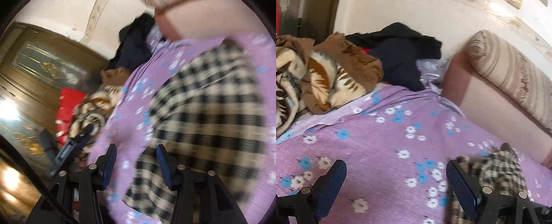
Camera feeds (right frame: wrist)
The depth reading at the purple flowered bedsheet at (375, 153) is 24 cm.
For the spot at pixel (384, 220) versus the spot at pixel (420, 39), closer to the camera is the spot at pixel (384, 220).
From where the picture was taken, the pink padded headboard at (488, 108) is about 51 cm away.
